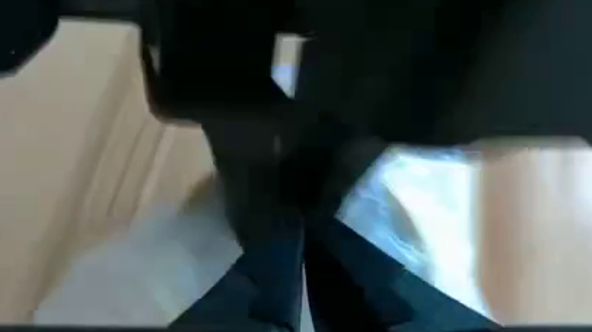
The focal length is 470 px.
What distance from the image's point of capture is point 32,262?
0.19m

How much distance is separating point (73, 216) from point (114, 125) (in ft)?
0.15

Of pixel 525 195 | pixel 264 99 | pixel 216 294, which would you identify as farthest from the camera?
pixel 525 195

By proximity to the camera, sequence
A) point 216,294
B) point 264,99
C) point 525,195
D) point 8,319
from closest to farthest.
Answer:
point 216,294 → point 264,99 → point 8,319 → point 525,195

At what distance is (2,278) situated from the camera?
0.610 ft

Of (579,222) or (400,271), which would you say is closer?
(400,271)

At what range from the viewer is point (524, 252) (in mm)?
240

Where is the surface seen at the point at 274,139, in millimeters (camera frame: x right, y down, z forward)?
(-5, -6, 100)

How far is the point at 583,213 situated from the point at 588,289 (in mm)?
39

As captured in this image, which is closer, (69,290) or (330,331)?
(330,331)

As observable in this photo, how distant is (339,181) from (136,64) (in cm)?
15.4

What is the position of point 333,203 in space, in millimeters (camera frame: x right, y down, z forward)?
(9, 9, 117)

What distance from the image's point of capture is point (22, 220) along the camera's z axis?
7.65 inches

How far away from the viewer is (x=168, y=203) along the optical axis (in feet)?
0.69

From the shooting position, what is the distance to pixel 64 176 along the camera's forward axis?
203mm

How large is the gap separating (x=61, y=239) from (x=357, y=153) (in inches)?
5.86

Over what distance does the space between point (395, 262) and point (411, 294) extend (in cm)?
1.1

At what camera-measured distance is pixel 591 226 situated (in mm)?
253

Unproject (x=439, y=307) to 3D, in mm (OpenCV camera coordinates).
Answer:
(19, 19, 64)

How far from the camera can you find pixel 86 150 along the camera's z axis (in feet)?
0.69

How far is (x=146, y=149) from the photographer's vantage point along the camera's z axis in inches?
8.46

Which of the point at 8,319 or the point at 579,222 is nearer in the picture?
the point at 8,319

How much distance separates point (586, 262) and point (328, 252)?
219mm
